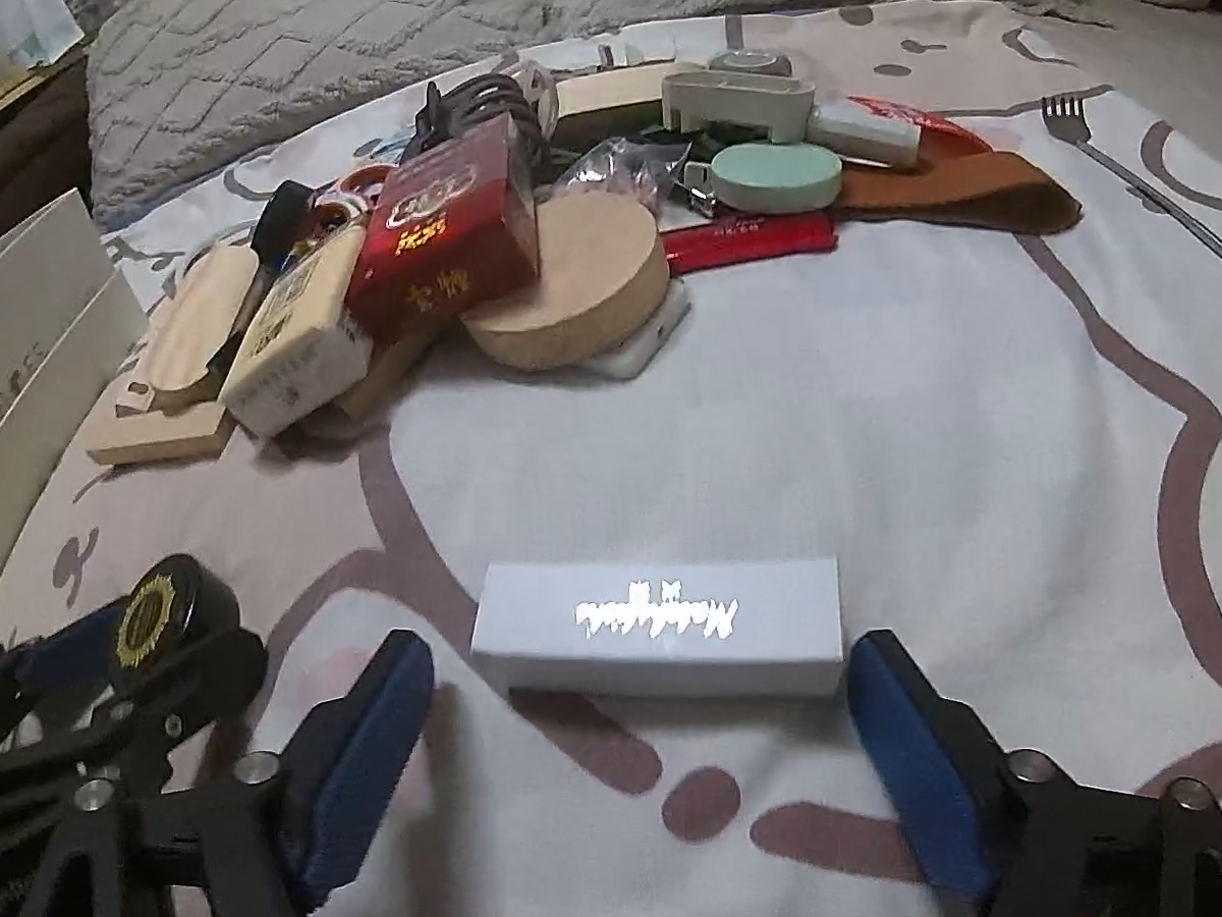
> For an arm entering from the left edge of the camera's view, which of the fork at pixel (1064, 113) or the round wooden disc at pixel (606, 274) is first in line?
the round wooden disc
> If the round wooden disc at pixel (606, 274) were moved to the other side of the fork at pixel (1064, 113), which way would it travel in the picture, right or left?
right
